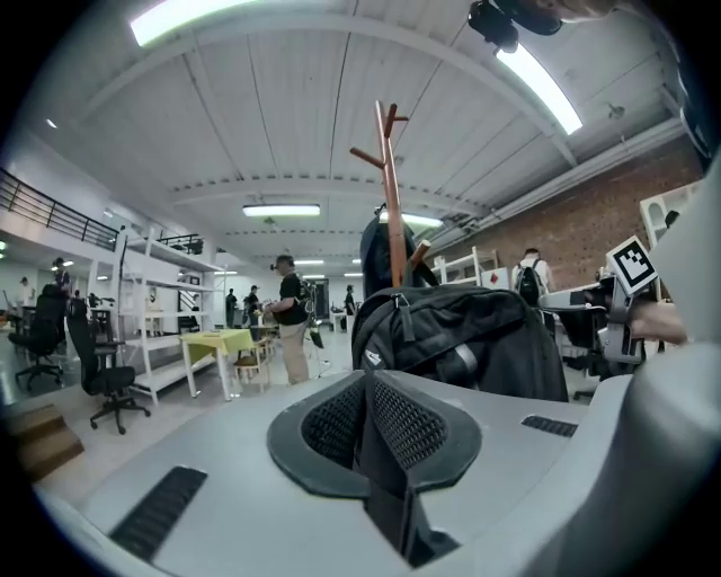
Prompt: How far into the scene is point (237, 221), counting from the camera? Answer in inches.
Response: About 118.4 in

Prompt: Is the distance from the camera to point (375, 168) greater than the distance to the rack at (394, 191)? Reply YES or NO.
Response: YES

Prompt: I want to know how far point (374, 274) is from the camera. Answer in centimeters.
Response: About 36.9 cm

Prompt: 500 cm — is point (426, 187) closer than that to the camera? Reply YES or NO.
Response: YES

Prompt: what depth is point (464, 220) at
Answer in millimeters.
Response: About 3175 mm

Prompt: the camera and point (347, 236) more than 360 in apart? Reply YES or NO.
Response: NO

